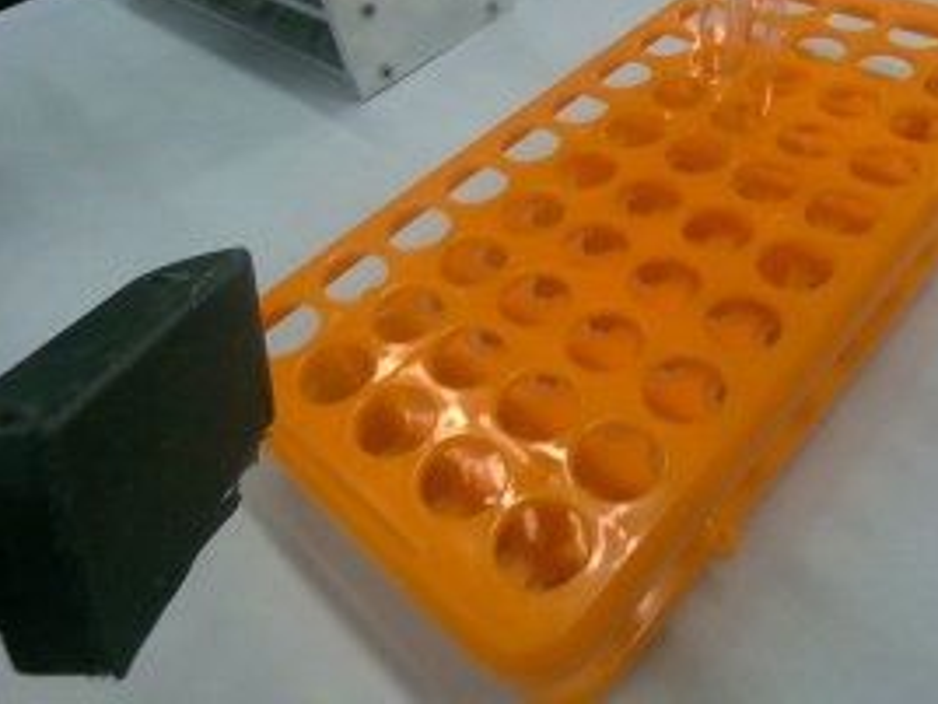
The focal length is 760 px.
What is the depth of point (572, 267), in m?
0.19
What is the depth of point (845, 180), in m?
0.20
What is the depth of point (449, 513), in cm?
15.3
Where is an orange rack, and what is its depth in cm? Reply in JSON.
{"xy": [589, 327], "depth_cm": 18.1}
